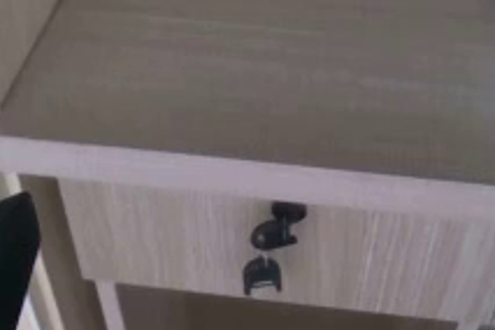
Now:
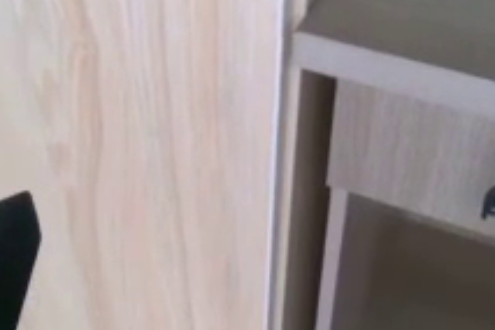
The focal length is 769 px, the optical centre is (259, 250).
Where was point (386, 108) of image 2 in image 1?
[118, 198]
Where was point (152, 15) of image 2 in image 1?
out of view
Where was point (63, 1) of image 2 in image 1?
out of view
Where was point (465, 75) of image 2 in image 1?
[184, 155]
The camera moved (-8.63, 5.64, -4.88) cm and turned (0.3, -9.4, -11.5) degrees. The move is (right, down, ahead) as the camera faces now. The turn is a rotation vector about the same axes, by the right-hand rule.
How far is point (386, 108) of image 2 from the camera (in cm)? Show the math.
Same point in image 1: (118, 198)
Lens distortion: small
Without the rotation = (118, 198) rotated by (-0.3, 9.4, 11.5) degrees = (257, 189)
Disparity in x = 257 − 386 = -129 px
Pixels from centre = 257 − 259 = -2 px
Depth = (focal length × move right − pixels from centre × move ahead) / disparity = (769 × (-8.63) − (-2) × (-4.88)) / (-129) = (-6636.47 − 9.76) / (-129) = -6646.23 / (-129) = 51.5 cm
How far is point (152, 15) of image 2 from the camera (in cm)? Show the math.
Same point in image 1: out of view, so can't triangulate
Depth by eye ≈ 51.7 cm
